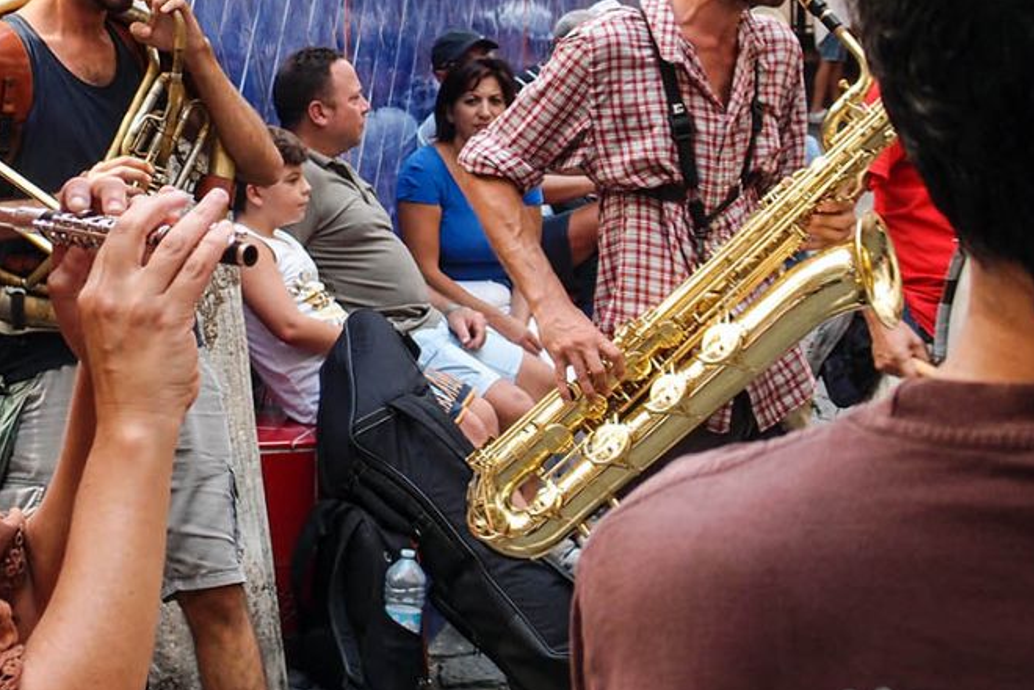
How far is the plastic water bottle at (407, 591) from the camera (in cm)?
588.7
